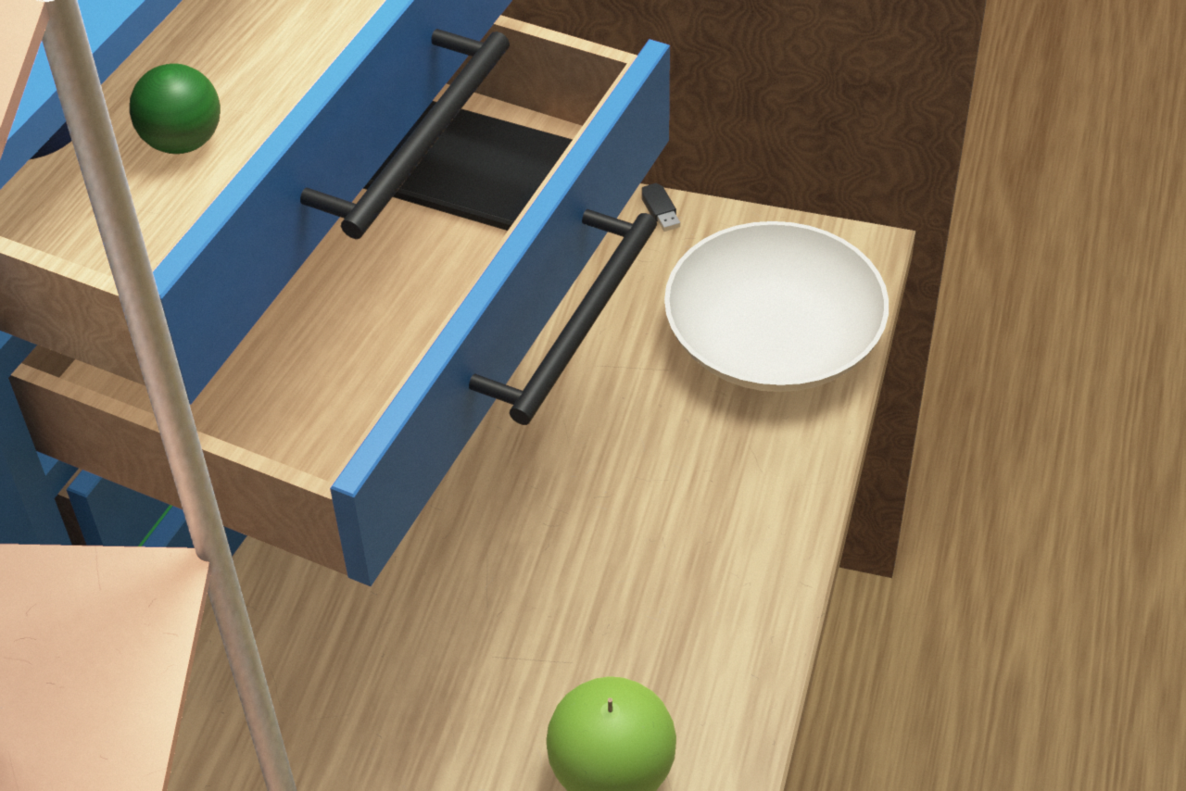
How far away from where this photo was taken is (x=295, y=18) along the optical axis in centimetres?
101.6

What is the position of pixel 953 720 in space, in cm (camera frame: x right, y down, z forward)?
(36.3, 32.7, 197.9)

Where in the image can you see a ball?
[174, 108]

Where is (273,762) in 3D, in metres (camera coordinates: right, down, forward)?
(-0.149, 0.171, 0.917)

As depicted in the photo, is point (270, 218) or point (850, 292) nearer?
point (270, 218)

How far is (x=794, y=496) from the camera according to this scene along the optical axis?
1171 millimetres

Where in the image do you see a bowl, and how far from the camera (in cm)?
(776, 306), 126.6 cm

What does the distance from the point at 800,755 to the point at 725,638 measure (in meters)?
0.887

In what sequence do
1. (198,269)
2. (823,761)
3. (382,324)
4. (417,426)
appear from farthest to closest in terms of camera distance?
(823,761), (382,324), (417,426), (198,269)

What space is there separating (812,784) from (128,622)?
4.136 feet

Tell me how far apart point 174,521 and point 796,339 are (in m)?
0.414

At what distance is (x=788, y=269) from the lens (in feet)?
4.189

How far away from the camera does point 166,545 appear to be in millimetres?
1051

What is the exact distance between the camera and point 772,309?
126.4 centimetres

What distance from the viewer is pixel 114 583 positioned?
31.04 inches

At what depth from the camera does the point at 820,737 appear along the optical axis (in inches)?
77.52

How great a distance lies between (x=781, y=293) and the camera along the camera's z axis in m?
1.274

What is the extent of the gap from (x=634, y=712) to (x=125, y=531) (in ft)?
0.906

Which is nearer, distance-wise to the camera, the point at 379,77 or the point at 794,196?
the point at 379,77
